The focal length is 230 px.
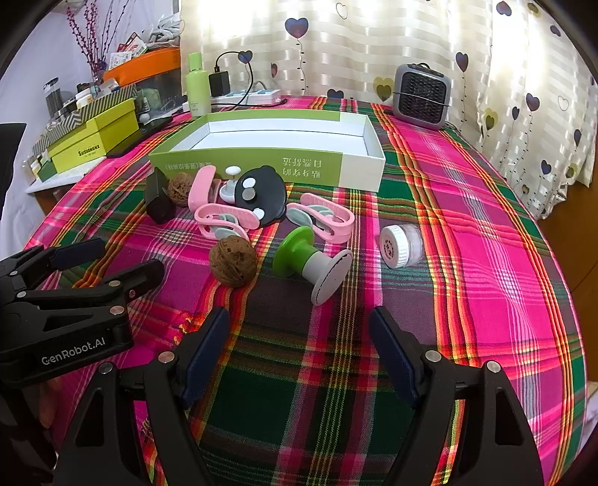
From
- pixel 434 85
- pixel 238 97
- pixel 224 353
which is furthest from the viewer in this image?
pixel 238 97

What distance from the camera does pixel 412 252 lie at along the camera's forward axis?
0.125 m

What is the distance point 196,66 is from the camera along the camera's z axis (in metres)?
0.310

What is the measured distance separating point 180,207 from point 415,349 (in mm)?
202

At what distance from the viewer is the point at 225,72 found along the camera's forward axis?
418 millimetres

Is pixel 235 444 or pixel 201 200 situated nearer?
pixel 235 444

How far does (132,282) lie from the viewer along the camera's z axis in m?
0.105

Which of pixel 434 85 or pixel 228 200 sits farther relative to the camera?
pixel 434 85

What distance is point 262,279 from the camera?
0.136 meters

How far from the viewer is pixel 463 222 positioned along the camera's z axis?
17.0 cm

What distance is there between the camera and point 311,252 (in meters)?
0.118

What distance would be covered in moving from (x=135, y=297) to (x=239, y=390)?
0.075 m

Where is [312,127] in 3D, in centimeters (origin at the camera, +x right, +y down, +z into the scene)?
(2.1, -17.2, 28.7)

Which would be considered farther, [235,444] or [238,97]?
[238,97]

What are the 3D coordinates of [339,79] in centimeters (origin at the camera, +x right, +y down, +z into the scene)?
(11.1, -45.0, 47.3)

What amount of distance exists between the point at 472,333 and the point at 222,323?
143 mm

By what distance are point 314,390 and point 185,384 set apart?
6.0 centimetres

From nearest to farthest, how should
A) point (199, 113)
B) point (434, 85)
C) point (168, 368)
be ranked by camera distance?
point (168, 368)
point (434, 85)
point (199, 113)

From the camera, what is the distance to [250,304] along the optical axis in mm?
125

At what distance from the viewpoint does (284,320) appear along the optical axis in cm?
11.8

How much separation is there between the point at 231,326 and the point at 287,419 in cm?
5.7

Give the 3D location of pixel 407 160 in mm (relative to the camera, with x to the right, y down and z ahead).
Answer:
(136, -111, 245)

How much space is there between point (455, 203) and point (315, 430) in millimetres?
228
